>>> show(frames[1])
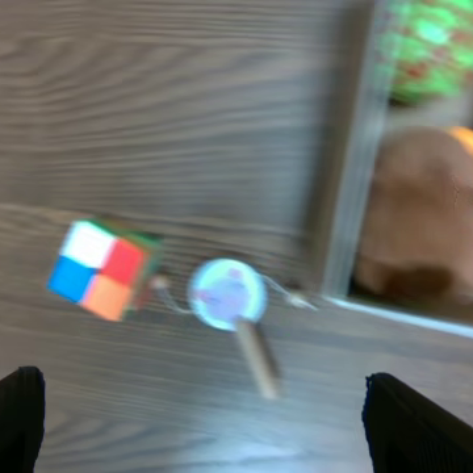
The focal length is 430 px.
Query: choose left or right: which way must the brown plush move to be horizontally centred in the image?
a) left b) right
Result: a)
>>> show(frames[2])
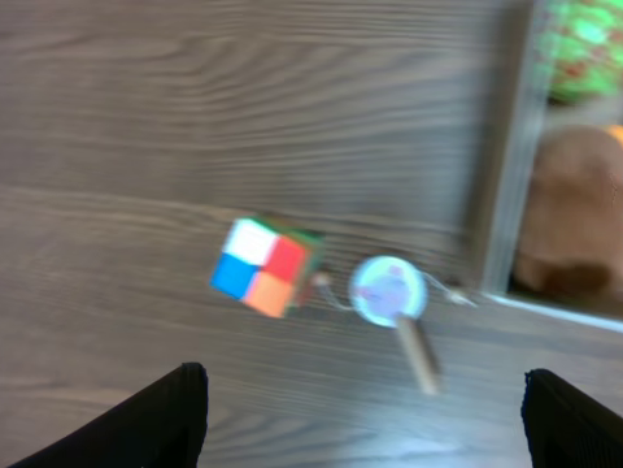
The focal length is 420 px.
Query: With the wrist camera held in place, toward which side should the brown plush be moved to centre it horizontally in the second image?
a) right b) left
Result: b)
